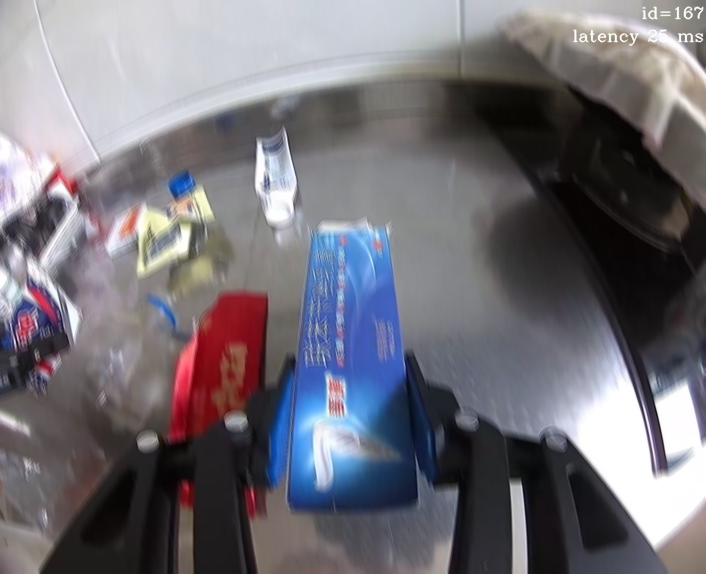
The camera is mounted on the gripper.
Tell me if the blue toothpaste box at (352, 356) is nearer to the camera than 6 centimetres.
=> No
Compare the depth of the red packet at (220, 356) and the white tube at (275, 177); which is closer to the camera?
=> The red packet
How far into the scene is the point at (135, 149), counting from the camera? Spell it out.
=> Thirty-five centimetres
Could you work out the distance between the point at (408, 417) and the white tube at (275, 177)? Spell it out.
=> Twenty-six centimetres
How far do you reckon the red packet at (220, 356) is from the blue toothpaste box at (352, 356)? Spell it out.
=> Ten centimetres
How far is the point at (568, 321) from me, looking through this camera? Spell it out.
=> Seventeen centimetres
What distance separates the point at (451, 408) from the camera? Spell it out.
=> Eight centimetres
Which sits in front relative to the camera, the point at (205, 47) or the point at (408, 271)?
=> The point at (408, 271)
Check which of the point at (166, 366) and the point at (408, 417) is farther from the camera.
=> The point at (166, 366)
